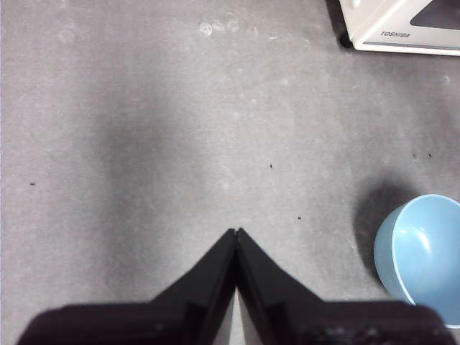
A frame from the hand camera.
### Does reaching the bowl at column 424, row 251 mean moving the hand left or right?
right

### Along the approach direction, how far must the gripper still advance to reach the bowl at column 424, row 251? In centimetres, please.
approx. 19.1 centimetres

